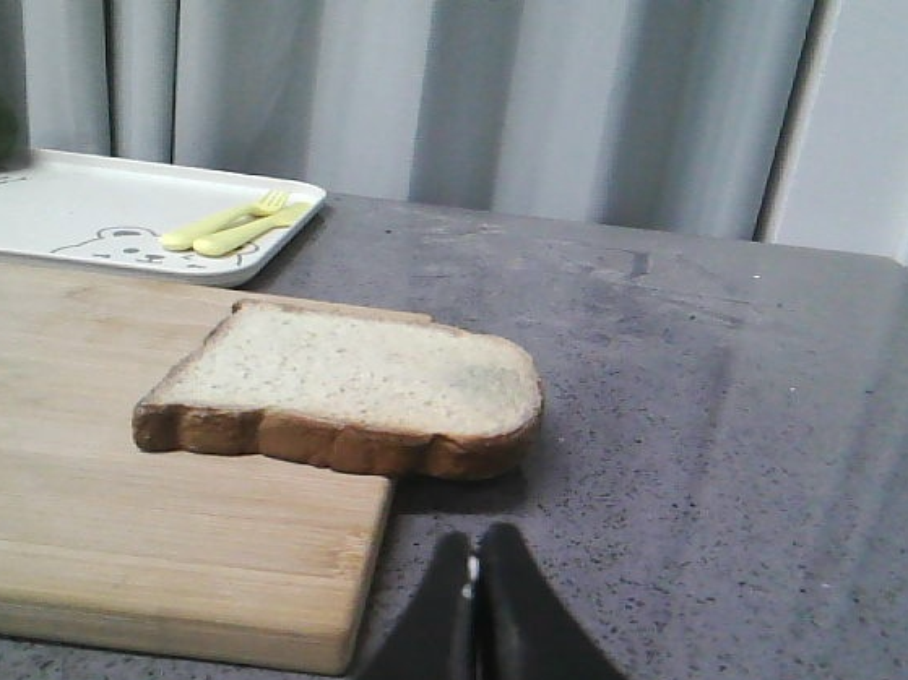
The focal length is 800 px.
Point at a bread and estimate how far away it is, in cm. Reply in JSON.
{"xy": [354, 391], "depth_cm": 29.7}
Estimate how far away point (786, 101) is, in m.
0.71
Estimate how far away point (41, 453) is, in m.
0.27
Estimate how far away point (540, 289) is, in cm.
54.3
